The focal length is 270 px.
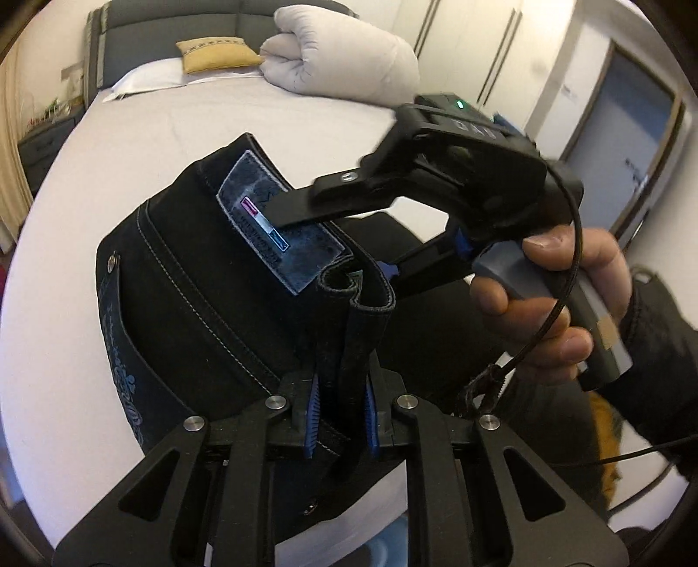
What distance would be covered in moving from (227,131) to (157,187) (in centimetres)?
35.2

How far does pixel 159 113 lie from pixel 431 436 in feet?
4.021

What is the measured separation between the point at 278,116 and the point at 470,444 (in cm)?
101.6

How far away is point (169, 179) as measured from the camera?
42.2 cm

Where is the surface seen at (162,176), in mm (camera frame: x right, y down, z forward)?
(-379, -225, 425)

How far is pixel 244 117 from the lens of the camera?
0.743 m

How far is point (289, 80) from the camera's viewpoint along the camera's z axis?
998 millimetres

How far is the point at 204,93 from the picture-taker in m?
0.924

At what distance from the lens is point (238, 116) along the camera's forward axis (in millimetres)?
742

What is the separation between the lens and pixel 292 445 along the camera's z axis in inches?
2.68

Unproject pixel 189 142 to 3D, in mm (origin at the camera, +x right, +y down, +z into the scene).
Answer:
(-412, -373, 545)

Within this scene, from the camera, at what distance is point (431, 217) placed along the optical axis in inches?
21.59

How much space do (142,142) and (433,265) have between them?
0.818 m

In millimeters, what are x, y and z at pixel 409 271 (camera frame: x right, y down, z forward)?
(40, -10, 175)

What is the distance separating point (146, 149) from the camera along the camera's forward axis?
0.492 m

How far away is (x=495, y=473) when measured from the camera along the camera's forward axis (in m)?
0.049
